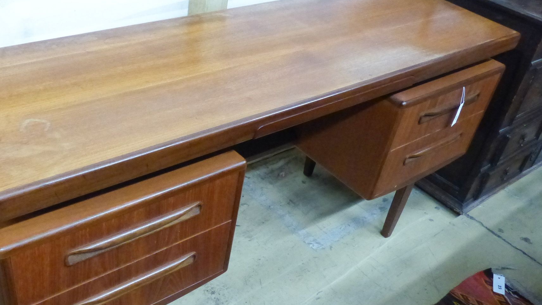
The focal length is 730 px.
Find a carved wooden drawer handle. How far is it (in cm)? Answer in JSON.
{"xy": [132, 233], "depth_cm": 113.9}
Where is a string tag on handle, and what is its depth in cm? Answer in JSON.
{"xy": [459, 108], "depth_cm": 160.3}
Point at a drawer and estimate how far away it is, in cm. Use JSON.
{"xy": [129, 230], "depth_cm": 113.6}
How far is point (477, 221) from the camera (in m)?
2.161
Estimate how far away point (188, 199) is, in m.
1.184
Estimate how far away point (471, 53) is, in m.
1.537
